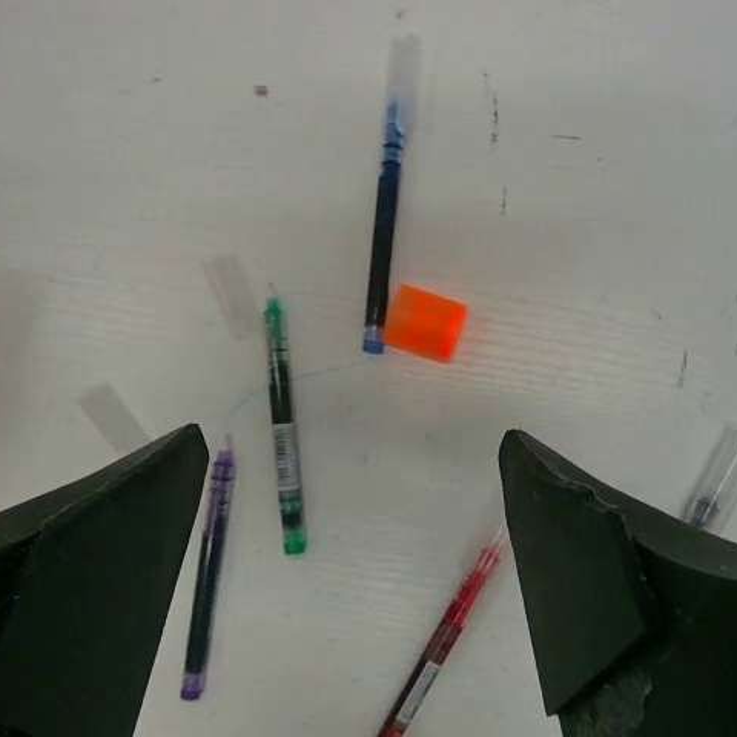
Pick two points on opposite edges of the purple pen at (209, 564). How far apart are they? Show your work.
True size: about 12.2 cm
Opposite edges: (191, 698), (228, 435)
Apparent size = sqrt((228 - 191)^2 + (698 - 435)^2) = 266 px
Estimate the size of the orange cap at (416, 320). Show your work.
True size: about 3.3 cm
Opposite edges: (389, 311), (458, 334)
Apparent size = sqrt((458 - 389)^2 + (334 - 311)^2) = 73 px
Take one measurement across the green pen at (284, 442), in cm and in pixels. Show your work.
True size: about 11.7 cm
Opposite edges: (270, 297), (296, 554)
Apparent size = sqrt((296 - 270)^2 + (554 - 297)^2) = 258 px
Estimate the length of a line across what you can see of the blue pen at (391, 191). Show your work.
True size: about 14.8 cm
Opposite edges: (376, 354), (406, 36)
Apparent size = sqrt((406 - 376)^2 + (354 - 36)^2) = 319 px
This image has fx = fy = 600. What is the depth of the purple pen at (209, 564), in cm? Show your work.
Distance = focal length * true size / apparent size = 600 * 12.2 / 266 = 27.5 cm
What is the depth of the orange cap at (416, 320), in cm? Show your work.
Distance = focal length * true size / apparent size = 600 * 3.3 / 73 = 27.1 cm
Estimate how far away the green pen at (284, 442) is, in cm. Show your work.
Distance = focal length * true size / apparent size = 600 * 11.7 / 258 = 27.2 cm
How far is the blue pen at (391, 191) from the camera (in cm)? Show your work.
Distance = focal length * true size / apparent size = 600 * 14.8 / 319 = 27.8 cm
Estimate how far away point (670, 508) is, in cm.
24.9
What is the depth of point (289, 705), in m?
0.273
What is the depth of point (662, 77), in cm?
25.6
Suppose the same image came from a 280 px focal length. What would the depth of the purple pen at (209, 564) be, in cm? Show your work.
Distance = focal length * true size / apparent size = 280 * 12.2 / 266 = 12.8 cm
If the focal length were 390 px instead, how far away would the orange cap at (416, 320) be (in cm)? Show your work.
Distance = focal length * true size / apparent size = 390 * 3.3 / 73 = 17.6 cm
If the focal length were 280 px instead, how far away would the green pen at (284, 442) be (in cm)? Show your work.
Distance = focal length * true size / apparent size = 280 * 11.7 / 258 = 12.7 cm
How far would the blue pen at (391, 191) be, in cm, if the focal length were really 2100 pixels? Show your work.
Distance = focal length * true size / apparent size = 2100 * 14.8 / 319 = 97.4 cm
